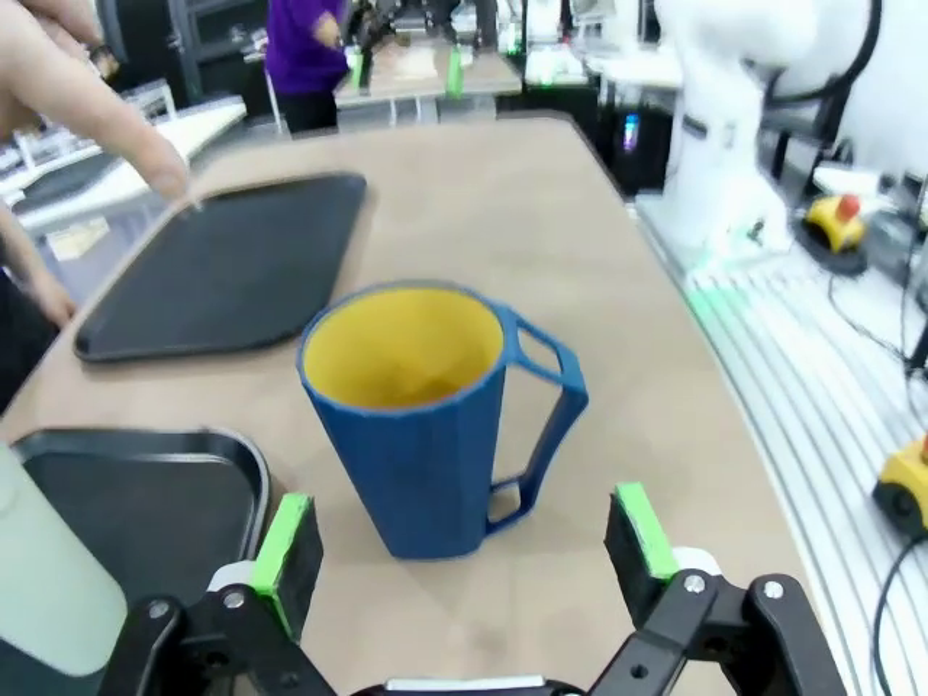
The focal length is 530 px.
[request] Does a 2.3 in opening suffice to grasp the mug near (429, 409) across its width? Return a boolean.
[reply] false
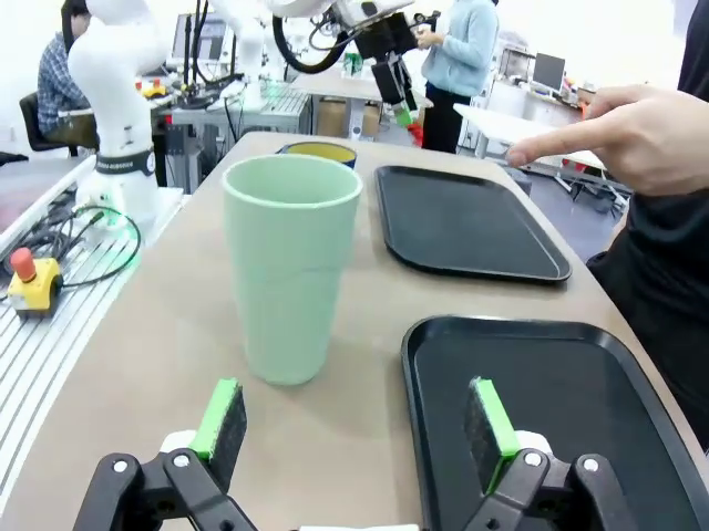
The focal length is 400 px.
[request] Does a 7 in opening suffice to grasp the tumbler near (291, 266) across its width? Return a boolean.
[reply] true
